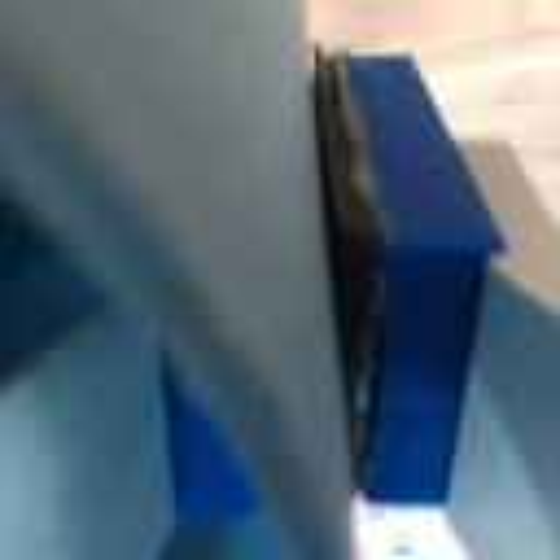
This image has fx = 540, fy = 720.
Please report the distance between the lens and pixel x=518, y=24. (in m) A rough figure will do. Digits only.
0.32

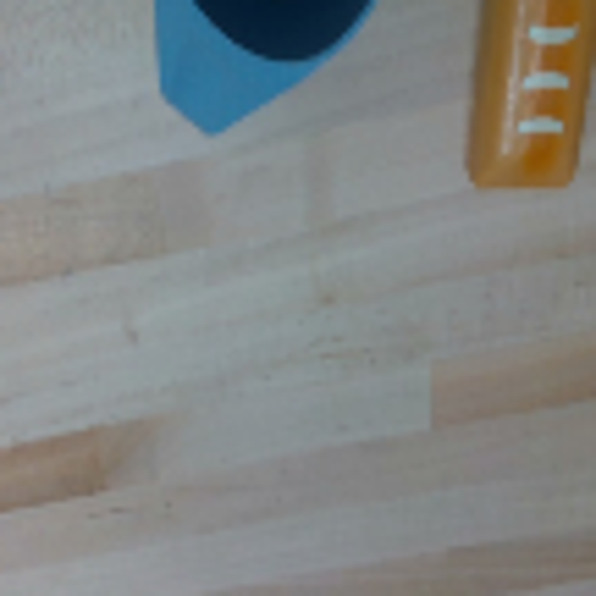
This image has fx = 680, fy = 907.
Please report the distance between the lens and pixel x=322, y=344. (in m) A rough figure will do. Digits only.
0.38

